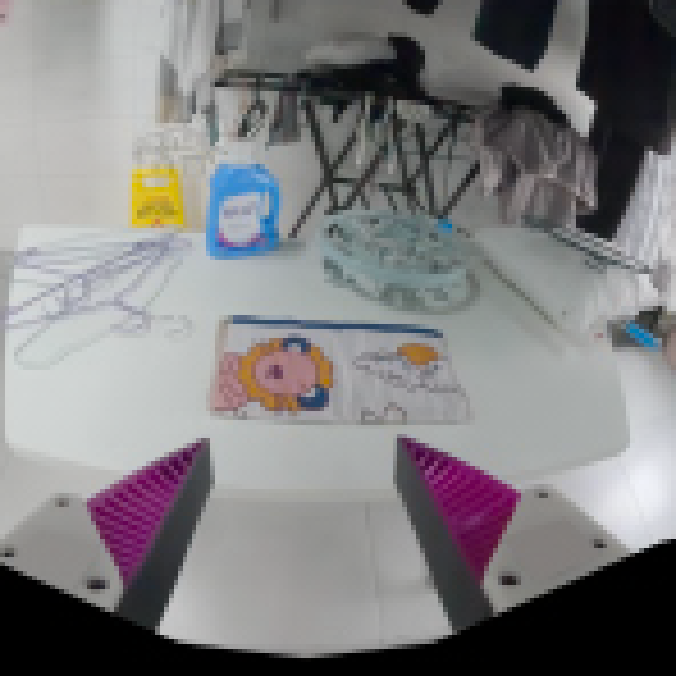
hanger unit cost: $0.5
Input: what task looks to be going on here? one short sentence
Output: It looks like a gripper is about to handle or fold the printed fabric item lying on the table.
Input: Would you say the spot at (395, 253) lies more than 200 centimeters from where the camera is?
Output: Nope
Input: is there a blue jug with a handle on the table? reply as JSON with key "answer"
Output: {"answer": "yes"}
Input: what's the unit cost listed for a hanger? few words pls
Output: $0.5 each
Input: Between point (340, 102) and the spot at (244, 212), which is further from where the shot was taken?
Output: point (340, 102)
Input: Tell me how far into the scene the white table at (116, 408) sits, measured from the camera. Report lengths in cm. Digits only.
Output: 43.3
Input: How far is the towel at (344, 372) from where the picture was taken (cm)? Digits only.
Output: 55.3
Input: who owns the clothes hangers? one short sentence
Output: I can't tell who owns them from a photo.
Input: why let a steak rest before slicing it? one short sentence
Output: Resting helps the meat hold on to its juices when it's cut.
